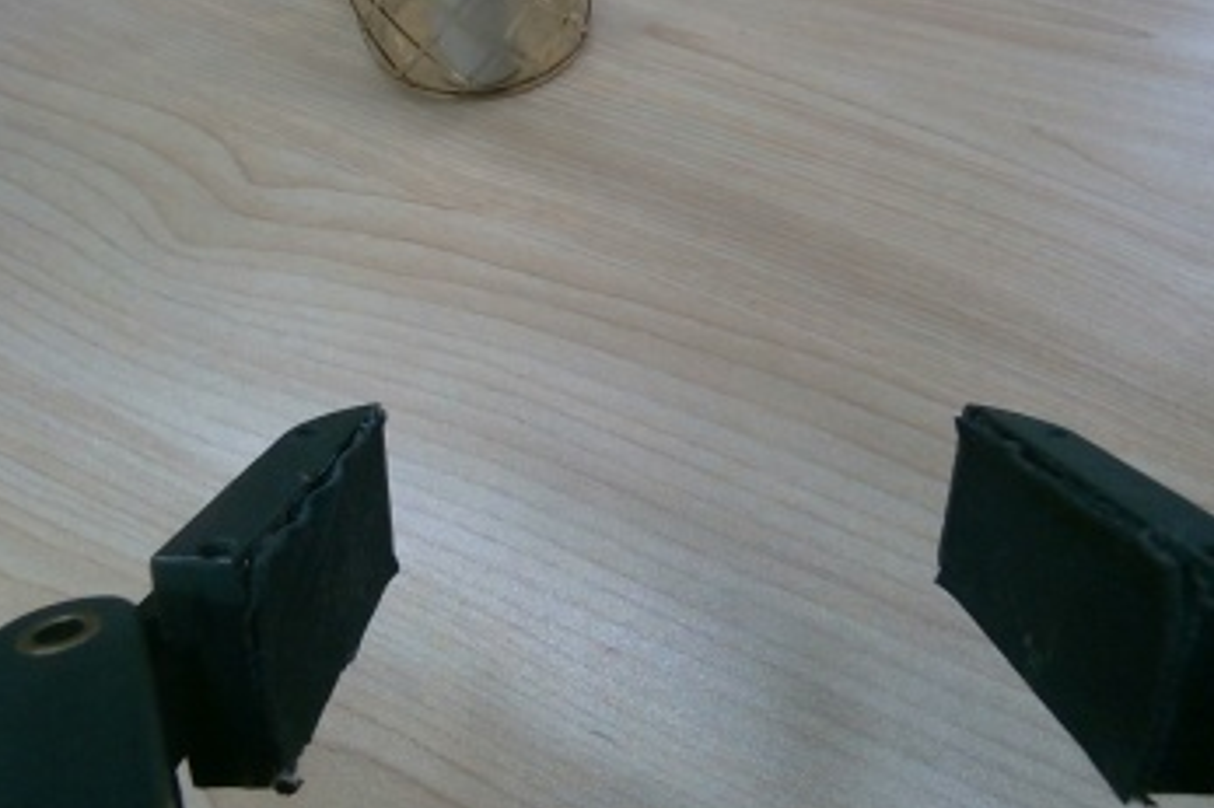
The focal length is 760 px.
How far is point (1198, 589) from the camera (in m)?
0.063
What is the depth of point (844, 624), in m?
0.144
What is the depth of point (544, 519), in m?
0.156
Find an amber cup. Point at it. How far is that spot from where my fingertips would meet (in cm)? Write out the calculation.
Where the fingertips would meet: pixel (659, 456), depth ≈ 11.2 cm
Amber cup: pixel (463, 33), depth ≈ 20.7 cm
Ahead = object depth - fingertip depth = 20.7 - 11.2 = 9.5 cm
Right of the fingertips ≈ -4.6 cm
Down from the fingertips ≈ -10.9 cm
Distance = √(ahead² + right² + down²) = √(9.5² + (-4.6)² + (-10.9)²) = 15.2 cm
